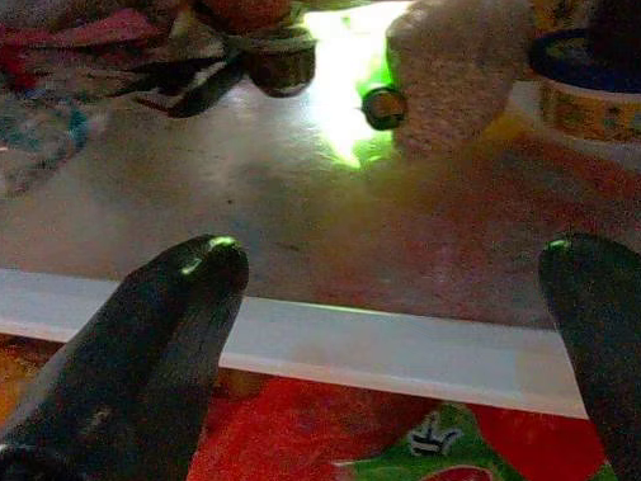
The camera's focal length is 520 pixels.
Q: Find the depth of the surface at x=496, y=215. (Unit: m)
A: It's about 0.269m away.
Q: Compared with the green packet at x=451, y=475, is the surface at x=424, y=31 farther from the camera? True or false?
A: True.
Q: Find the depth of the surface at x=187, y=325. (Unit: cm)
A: 7.5cm.
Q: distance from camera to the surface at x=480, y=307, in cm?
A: Looks like 21.7cm.
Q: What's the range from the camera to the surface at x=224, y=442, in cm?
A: It's 35.0cm away.
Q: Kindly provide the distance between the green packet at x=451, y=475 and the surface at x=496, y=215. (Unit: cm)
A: About 13.5cm apart.
